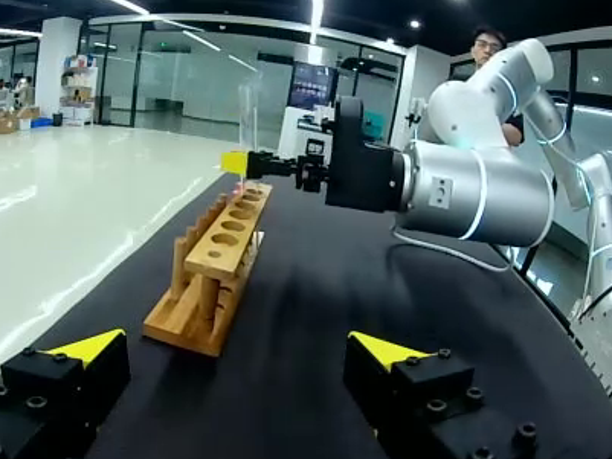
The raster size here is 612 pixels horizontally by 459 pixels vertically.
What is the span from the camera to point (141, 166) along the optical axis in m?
3.36

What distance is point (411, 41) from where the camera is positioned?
14.900 feet

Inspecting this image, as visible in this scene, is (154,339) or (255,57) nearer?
(154,339)

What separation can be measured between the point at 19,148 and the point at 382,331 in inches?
206.89

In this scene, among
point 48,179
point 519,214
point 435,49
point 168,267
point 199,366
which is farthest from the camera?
point 435,49

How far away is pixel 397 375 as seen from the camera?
0.254ft

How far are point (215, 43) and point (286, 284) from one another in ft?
19.50

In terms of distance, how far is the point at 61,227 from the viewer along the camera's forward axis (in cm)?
177.8

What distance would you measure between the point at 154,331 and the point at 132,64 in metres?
6.55

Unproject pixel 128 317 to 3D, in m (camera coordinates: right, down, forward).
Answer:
(-0.157, 0.083, 0.251)

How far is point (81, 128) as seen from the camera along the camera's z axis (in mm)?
5030

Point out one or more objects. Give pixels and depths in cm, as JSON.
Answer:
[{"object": "rack", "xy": [211, 267], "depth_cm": 21.7}]

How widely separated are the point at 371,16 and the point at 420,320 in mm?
4908

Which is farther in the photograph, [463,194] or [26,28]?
[26,28]

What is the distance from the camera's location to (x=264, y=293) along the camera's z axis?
35.2 cm

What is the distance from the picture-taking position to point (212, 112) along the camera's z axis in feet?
17.64

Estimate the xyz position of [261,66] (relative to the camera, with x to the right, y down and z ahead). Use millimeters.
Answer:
(-702, -2911, 5176)

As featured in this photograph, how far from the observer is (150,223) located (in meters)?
2.19
